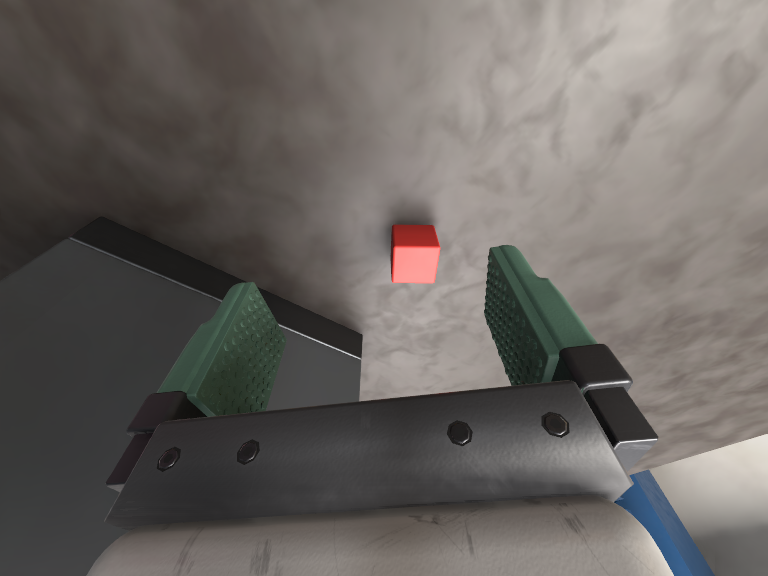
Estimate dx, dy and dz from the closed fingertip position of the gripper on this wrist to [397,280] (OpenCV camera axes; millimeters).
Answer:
(14, -11, 99)

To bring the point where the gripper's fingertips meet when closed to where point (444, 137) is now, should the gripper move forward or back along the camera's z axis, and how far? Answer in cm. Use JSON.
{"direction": "forward", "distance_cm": 6.6}

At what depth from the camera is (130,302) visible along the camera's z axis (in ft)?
0.660

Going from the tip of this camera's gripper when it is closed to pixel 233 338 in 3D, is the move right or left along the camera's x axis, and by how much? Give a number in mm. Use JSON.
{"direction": "left", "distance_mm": 49}

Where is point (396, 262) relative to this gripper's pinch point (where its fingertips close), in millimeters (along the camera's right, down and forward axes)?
(13, -24, 89)

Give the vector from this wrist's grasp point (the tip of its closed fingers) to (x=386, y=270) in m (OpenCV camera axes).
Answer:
(0.006, -0.020, 0.135)

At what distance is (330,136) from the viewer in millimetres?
196

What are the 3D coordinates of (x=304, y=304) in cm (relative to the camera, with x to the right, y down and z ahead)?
(-7.8, 1.6, 29.2)

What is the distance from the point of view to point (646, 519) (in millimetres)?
1863

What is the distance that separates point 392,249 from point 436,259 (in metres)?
0.033

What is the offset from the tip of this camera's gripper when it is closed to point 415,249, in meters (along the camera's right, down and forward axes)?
(0.026, -0.032, 0.081)

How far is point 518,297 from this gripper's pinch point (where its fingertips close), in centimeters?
6.0

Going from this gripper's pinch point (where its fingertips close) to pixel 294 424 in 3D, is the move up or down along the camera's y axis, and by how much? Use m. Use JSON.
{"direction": "down", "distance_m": 0.025}

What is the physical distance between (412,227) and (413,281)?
0.138 ft

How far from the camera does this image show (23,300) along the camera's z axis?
16.8cm

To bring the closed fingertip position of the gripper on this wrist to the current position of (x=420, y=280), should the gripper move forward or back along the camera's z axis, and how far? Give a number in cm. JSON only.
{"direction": "forward", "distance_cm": 10.0}

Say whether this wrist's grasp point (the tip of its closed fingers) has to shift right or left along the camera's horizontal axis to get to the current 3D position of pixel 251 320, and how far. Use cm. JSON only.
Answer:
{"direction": "left", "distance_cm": 4.8}

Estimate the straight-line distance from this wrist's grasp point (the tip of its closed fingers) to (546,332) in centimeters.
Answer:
7.0

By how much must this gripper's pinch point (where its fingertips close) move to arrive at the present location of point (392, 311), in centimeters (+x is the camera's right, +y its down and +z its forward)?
(1.2, 1.9, 16.9)

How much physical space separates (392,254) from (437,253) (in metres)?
0.033
